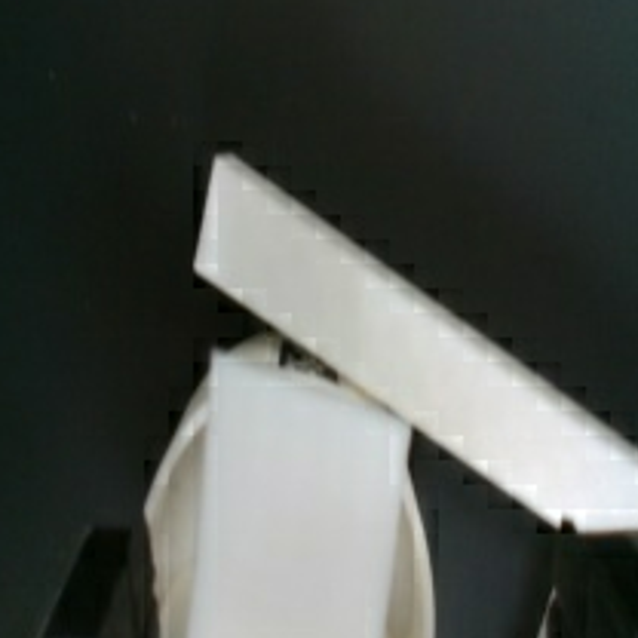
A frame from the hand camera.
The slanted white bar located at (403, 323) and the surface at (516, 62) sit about 7.2 centimetres from each other.
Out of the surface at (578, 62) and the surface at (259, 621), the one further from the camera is the surface at (578, 62).
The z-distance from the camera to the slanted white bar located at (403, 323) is 15.3 centimetres.
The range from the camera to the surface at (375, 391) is 15.6 centimetres.
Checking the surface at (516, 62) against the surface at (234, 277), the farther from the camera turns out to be the surface at (516, 62).
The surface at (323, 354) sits 15.4 centimetres from the camera.
